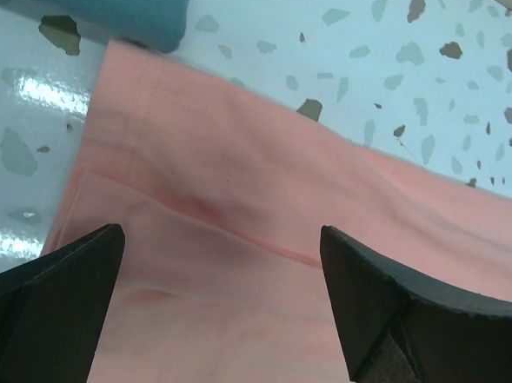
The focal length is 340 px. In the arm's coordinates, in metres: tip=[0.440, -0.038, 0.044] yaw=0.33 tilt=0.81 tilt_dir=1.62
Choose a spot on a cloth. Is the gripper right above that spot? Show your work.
Cloth: at (221, 182)
Where the gripper would land: (207, 220)
Gap right in the image ≈ 0.007 m
Gap up in the image ≈ 0.020 m
Image right, in the arm's axes = (cos(yaw), sin(yaw)) = (cos(0.33), sin(0.33)) = (0.946, 0.324)
Image up, in the arm's axes = (-sin(yaw), cos(yaw)) = (-0.324, 0.946)
Move = gap right · image right + gap up · image up = 0.007 · (0.946, 0.324) + 0.020 · (-0.324, 0.946) = (0.000, 0.021) m
New position = tip + move = (0.440, -0.038) + (0.000, 0.021) = (0.440, -0.017) m
Distance to move = √(0.000² + 0.021²) = 0.021 m
Lined up (within 0.02 m)? 0.021 ≥ 0.02, so no
